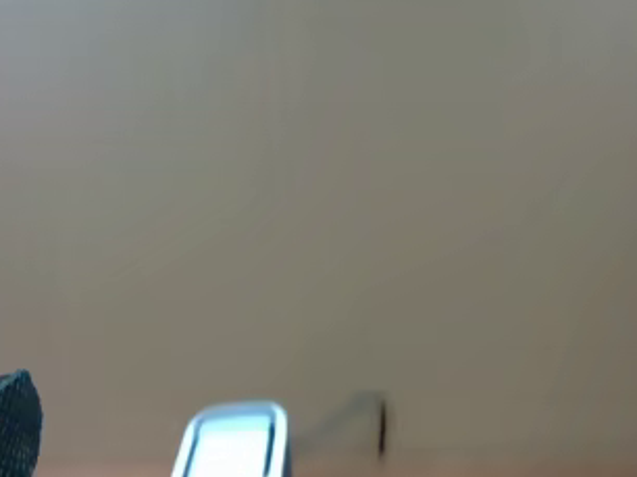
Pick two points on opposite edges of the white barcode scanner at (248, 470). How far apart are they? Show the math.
Actual size ≈ 10.0 cm
Edge pixels: (173, 470), (290, 470)
Size in pixels = 290 - 173 = 117 px
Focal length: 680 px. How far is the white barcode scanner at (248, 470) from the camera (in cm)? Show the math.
Distance from the camera = focal length * actual size / size in pixels = 680 * 10.0 / 117 = 58.1 cm
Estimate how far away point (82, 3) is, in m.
0.67
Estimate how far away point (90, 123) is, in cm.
68.2
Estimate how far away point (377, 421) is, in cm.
65.8
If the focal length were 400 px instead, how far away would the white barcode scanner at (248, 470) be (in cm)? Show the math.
Distance from the camera = focal length * actual size / size in pixels = 400 * 10.0 / 117 = 34.2 cm
